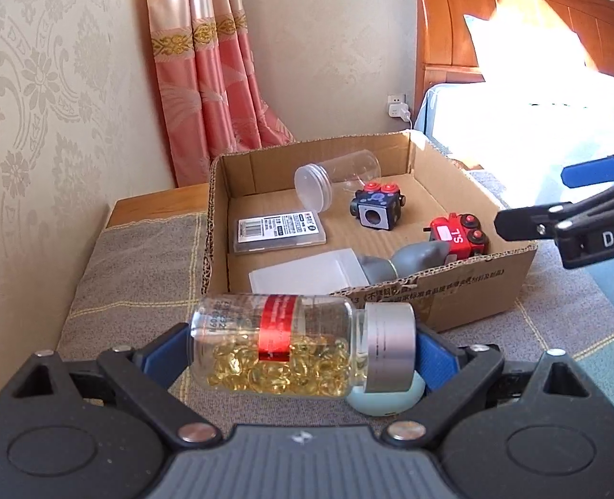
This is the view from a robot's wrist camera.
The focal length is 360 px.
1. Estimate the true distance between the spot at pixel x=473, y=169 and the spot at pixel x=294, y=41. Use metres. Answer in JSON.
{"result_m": 1.048}
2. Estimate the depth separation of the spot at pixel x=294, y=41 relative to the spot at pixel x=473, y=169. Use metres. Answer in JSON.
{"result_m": 0.731}
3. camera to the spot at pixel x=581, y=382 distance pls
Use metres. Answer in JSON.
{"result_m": 0.067}
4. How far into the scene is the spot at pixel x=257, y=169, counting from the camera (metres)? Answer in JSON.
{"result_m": 0.416}
